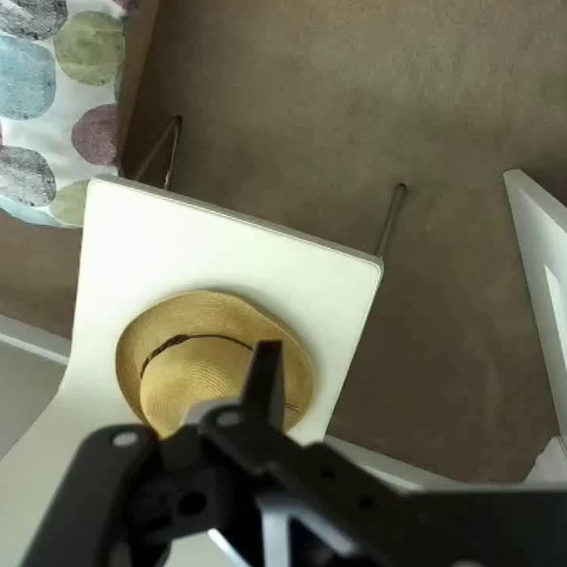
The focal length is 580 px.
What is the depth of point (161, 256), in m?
0.830
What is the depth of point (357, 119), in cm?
117.2
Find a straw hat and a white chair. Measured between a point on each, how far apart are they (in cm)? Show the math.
Straw hat: pixel (200, 377), depth ≈ 79.4 cm
White chair: pixel (203, 235), depth ≈ 81.0 cm
Difference across the image ≈ 19.6 cm
Depth difference = 81.0 − 79.4 = 1.6 cm
Distance = √(difference across the image² + depth difference²) = √(19.6² + 1.6²) = 19.7 cm
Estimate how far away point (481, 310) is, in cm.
131.3
